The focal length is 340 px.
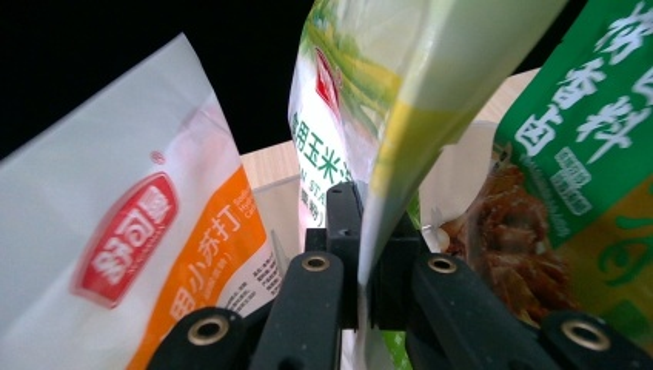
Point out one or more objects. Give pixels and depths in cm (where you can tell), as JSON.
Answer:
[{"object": "orange-and-white pouch", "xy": [154, 255], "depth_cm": 11.4}, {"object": "green seasoning packet", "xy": [586, 145], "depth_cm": 14.6}, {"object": "pinched bag", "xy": [401, 116]}]

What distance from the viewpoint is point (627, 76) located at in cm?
13.9

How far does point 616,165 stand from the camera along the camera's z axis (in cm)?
12.8

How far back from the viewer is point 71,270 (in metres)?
0.086

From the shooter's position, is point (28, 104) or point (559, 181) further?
point (28, 104)

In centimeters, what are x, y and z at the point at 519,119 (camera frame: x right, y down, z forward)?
(11.2, -3.8, 19.3)

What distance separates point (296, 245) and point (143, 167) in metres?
0.154

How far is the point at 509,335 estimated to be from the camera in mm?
50

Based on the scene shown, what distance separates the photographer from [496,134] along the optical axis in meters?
0.211

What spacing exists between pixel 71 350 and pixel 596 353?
11.1cm

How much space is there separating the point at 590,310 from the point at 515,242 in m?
0.050

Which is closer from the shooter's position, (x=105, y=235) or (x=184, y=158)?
(x=105, y=235)

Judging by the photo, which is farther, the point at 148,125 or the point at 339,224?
the point at 148,125

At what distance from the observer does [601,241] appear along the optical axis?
12.6cm

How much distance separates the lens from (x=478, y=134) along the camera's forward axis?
0.753 ft

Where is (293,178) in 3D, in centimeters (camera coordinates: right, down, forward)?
(-2.2, -0.4, 22.2)

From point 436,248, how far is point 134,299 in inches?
8.55

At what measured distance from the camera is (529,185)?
175mm
